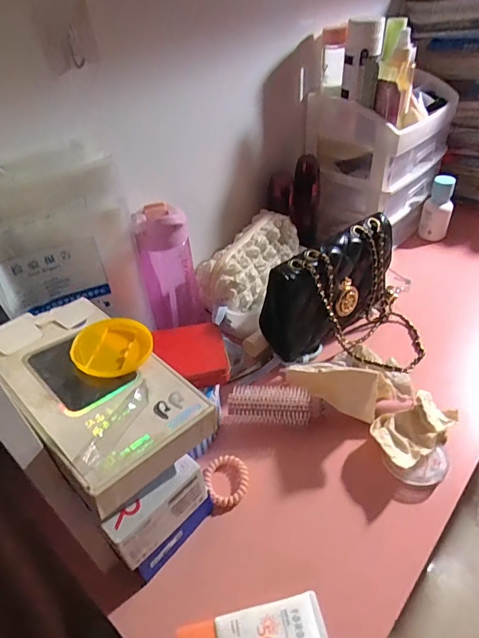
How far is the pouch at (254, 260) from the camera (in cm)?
66.9
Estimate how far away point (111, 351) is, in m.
0.358
